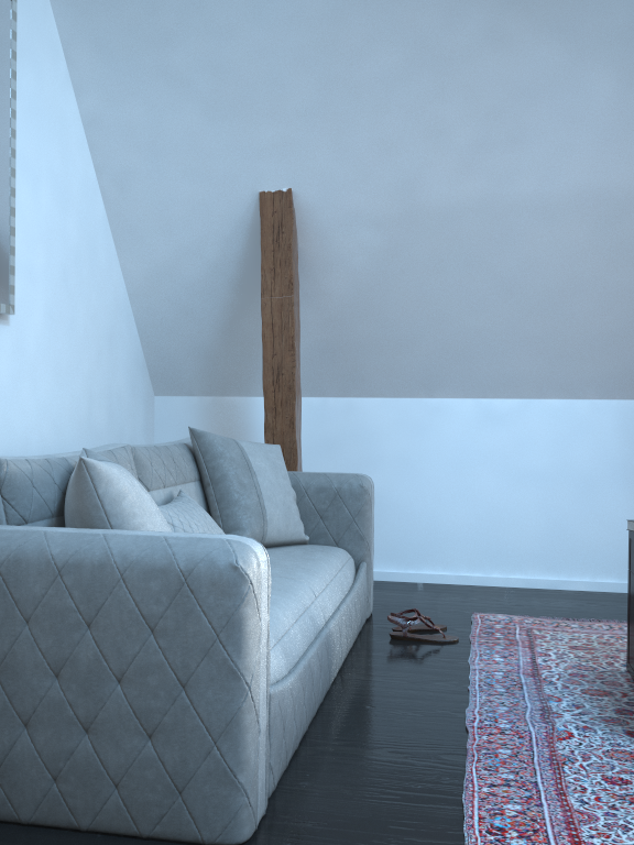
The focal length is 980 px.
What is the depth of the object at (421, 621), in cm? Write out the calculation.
Opposite edges: (394, 624), (445, 625)
Real size: about 20.7 cm
Size in the image = sqrt((445 - 394)^2 + (625 - 624)^2) = 51 px
Distance = focal length * real size / size in the image = 980 * 20.7 / 51 = 397.8 cm
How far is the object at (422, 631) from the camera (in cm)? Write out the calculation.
Opposite edges: (390, 632), (458, 639)
Real size: about 26.7 cm
Size in the image = sqrt((458 - 390)^2 + (639 - 632)^2) = 68 px
Distance = focal length * real size / size in the image = 980 * 26.7 / 68 = 384.8 cm
